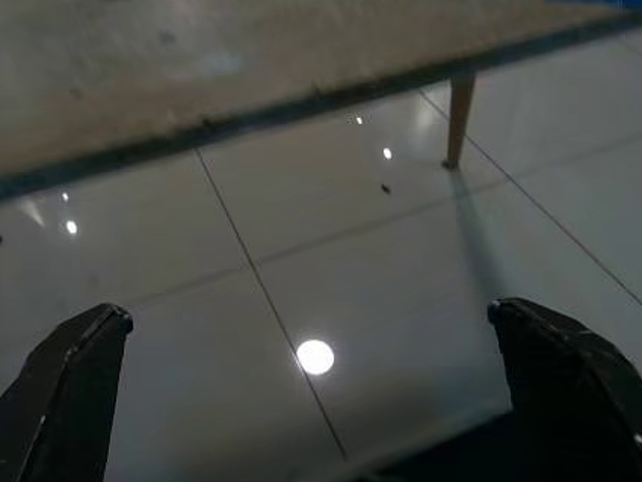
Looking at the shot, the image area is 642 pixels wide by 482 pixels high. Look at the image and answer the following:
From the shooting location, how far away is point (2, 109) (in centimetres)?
24.2

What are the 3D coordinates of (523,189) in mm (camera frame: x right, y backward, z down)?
(385, -1224, -98)

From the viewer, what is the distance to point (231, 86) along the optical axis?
0.795 ft

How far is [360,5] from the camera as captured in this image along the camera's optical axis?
283mm

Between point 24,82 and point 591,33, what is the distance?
240mm

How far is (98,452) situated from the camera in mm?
86

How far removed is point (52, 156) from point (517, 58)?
0.190 meters

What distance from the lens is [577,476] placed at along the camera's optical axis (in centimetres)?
8.4

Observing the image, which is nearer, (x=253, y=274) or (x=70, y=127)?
(x=70, y=127)

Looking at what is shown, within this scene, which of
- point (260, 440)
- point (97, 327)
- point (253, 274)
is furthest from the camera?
point (253, 274)

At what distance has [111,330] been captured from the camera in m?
0.104

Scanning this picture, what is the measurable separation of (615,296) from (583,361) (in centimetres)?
106.9

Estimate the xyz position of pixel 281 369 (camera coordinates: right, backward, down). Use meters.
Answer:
(-0.062, -0.963, 0.200)

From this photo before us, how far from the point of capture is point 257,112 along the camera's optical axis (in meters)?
0.234

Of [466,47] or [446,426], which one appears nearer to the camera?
[466,47]

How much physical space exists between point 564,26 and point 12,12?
9.99 inches

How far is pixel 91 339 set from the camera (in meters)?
0.086

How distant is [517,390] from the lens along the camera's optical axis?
0.105 metres

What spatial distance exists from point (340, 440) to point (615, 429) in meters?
0.848

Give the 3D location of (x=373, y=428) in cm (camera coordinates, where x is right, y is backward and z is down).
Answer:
(7.4, -89.4, 26.8)

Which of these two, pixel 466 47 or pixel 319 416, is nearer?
pixel 466 47

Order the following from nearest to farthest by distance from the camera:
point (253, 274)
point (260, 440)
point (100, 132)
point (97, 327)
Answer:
1. point (97, 327)
2. point (100, 132)
3. point (260, 440)
4. point (253, 274)
